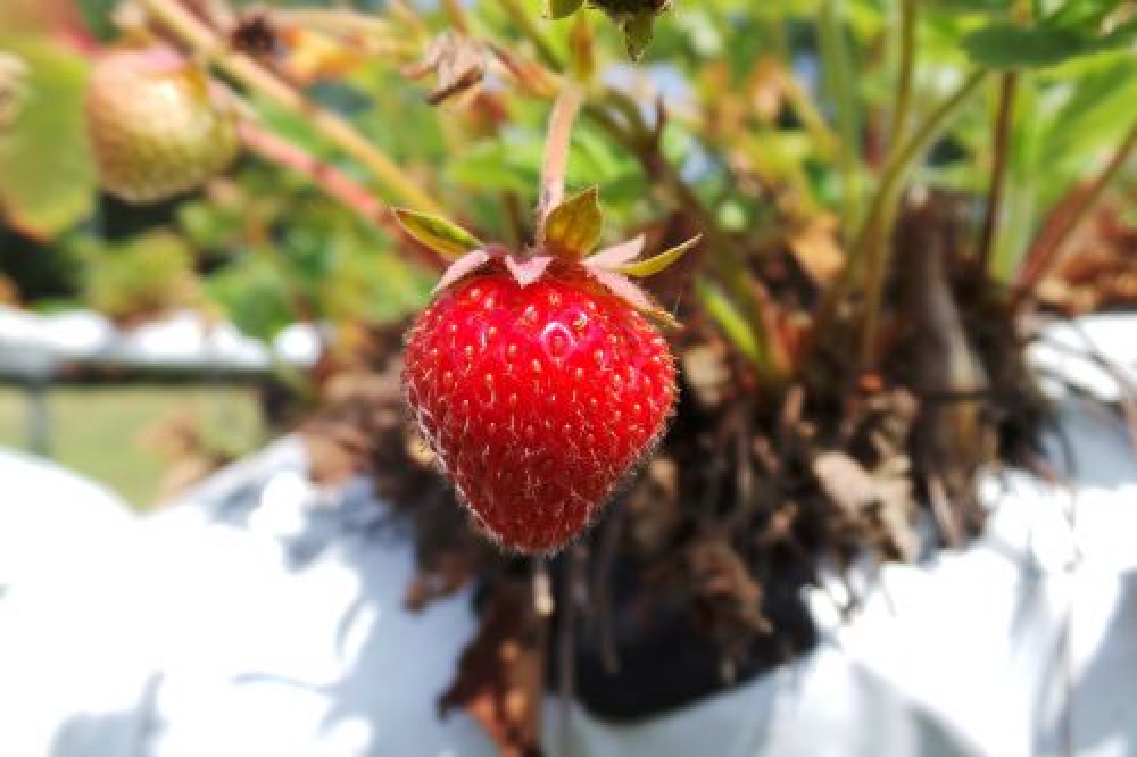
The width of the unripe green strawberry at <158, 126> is 23 mm.
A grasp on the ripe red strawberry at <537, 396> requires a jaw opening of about 29 mm.
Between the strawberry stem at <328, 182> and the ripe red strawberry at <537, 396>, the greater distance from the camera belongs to the strawberry stem.
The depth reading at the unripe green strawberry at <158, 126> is 292 mm.
